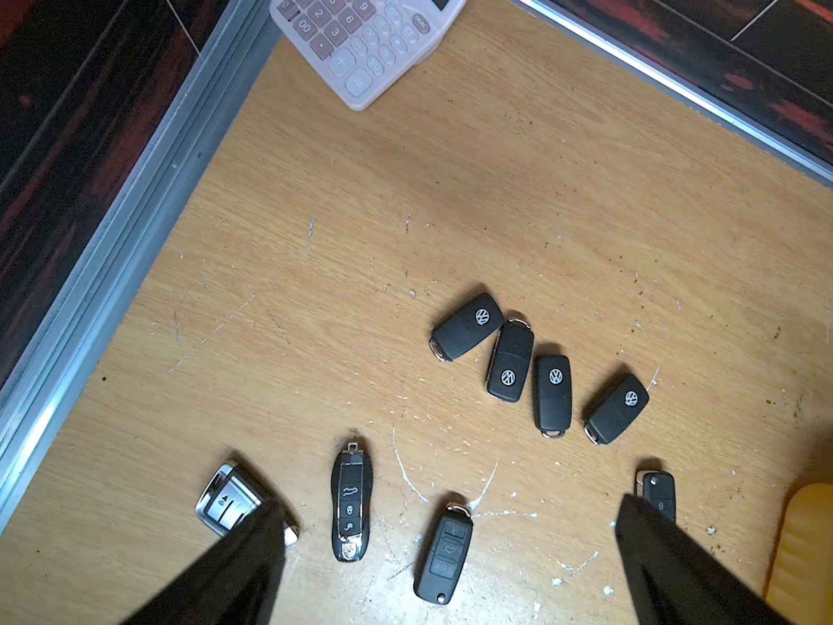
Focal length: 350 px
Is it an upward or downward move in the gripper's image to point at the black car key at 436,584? down
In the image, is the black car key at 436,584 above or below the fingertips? below
